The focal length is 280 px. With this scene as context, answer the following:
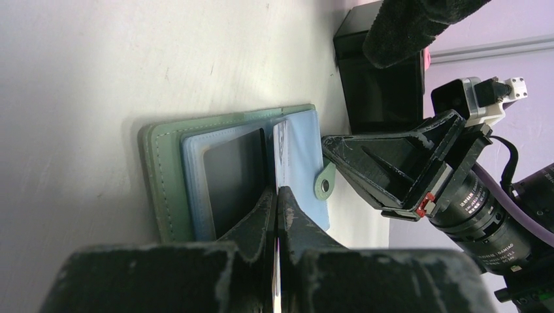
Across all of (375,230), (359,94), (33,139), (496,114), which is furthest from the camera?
(375,230)

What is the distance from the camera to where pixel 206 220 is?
10.9 centimetres

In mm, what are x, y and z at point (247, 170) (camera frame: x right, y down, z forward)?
(-16, 6, 137)

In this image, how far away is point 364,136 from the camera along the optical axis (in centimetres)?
23.2

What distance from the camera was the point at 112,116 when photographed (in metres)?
0.085

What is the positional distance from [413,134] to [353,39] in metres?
0.108

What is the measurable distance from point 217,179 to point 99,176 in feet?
0.146

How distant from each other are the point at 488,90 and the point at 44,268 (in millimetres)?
314

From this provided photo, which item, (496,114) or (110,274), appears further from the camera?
(496,114)

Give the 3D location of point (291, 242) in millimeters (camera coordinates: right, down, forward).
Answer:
(3, 23, 77)

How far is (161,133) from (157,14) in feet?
0.141

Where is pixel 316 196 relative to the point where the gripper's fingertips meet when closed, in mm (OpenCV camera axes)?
(28, 10, 59)

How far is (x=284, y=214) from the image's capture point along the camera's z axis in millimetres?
101

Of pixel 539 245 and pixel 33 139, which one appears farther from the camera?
pixel 539 245

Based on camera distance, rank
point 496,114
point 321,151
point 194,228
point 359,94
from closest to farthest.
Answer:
point 194,228
point 321,151
point 496,114
point 359,94

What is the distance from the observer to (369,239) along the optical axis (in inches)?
17.81

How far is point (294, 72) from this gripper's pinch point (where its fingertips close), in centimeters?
9.4

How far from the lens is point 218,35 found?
0.127 metres

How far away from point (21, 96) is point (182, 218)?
2.24 inches

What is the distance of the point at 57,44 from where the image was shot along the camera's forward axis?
0.072m

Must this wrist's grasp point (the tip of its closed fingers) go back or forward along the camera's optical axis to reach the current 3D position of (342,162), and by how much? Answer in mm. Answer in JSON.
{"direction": "forward", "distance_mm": 71}

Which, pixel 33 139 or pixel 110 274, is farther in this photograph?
pixel 33 139

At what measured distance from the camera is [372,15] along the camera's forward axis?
11.23 inches

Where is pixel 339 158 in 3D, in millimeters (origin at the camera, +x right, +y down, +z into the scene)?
(45, 1, 221)

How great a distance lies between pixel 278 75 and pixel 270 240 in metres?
0.124

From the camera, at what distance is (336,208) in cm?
28.8

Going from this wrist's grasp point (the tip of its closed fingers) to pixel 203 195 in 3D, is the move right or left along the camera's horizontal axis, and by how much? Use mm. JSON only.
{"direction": "left", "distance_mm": 28}
